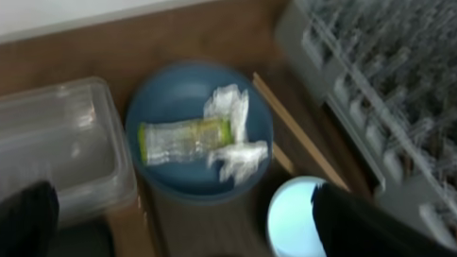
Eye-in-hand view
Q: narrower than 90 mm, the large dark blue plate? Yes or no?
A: No
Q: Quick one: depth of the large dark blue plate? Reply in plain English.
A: Looks like 478 mm.
